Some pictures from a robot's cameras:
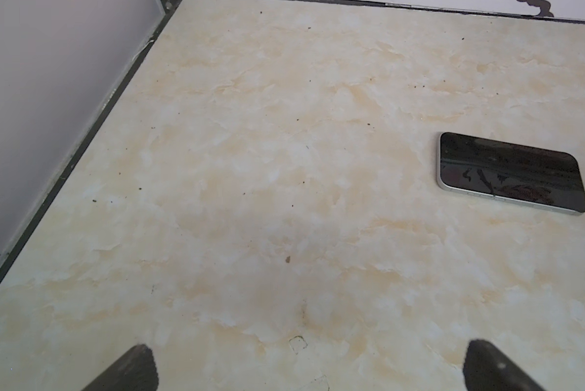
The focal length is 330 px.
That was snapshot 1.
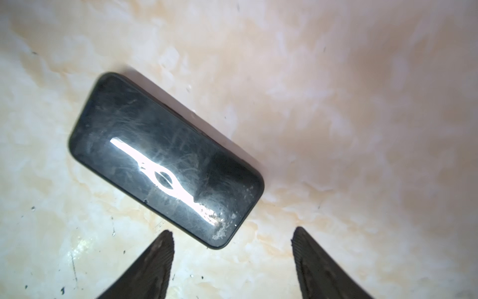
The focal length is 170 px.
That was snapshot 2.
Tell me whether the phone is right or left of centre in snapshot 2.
Left

